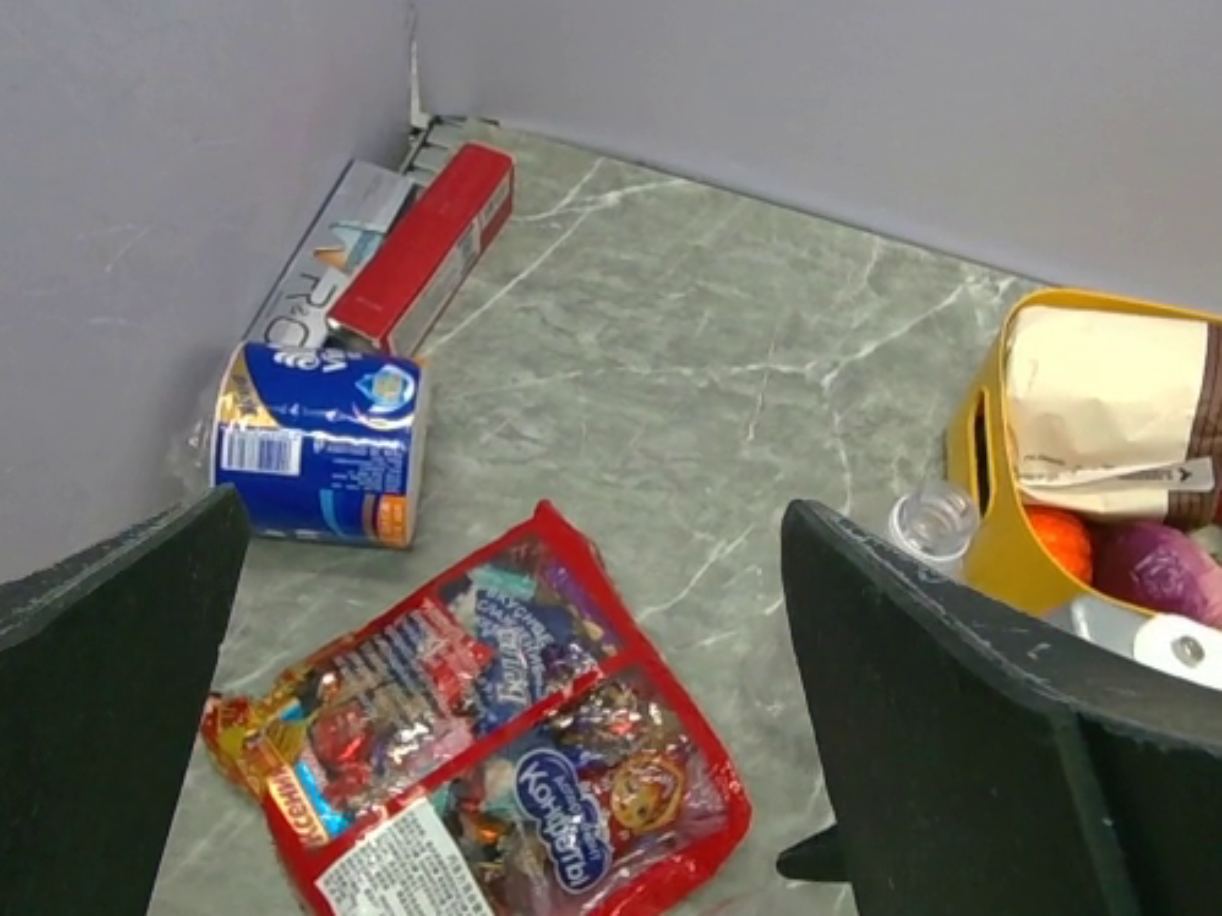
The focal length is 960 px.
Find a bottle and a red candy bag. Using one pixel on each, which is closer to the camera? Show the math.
Bottle: pixel (934, 525), depth ≈ 37.7 cm
Red candy bag: pixel (488, 777), depth ≈ 44.6 cm
Depths: 37.7 < 44.6
Answer: bottle
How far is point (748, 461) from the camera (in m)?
0.62
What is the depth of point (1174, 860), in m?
0.06
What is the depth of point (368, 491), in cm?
49.3
